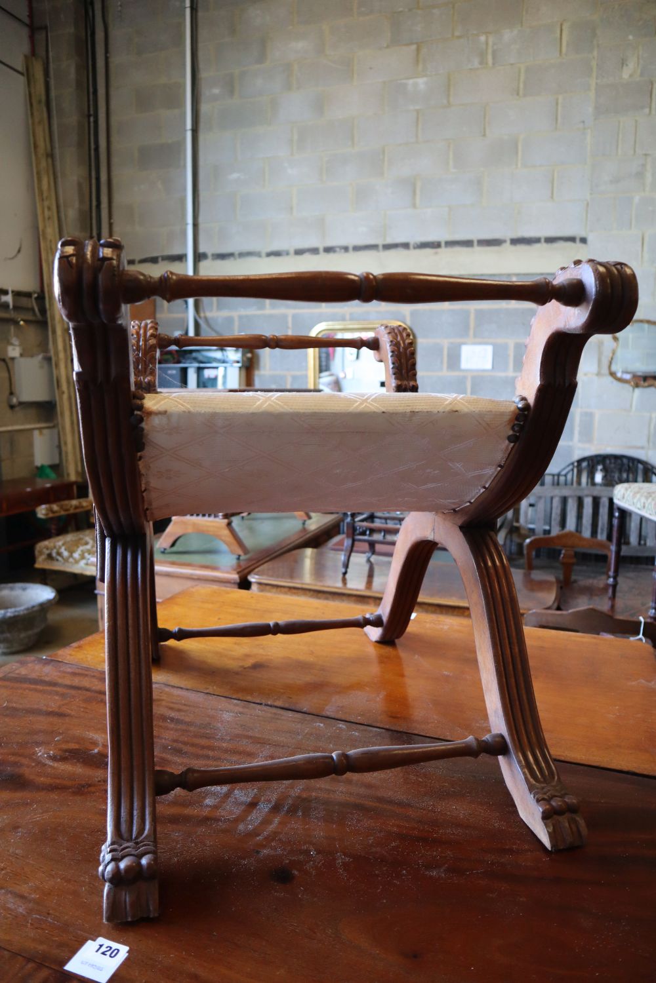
Can you tell how far the carved paw foot at <130, 881> is from the camera in meters? Roughly is fine.
=> Roughly 0.8 m
I need to know which is nearer the camera, the wooden plank leaning on wall or the turned crossbar at <344, 287>.
=> The turned crossbar
depth of the point at <218, 191>
Answer in meters. Roughly is fine.
=> Roughly 4.7 m
From the camera's point of view, how much farther is the point at <451, 130> than the point at <369, 421> in meters? Roughly is fine.
=> Roughly 3.3 m
How far away does the point at <498, 107> sit from the point where this was shot in meters? Roughly is fine.
=> Roughly 4.1 m
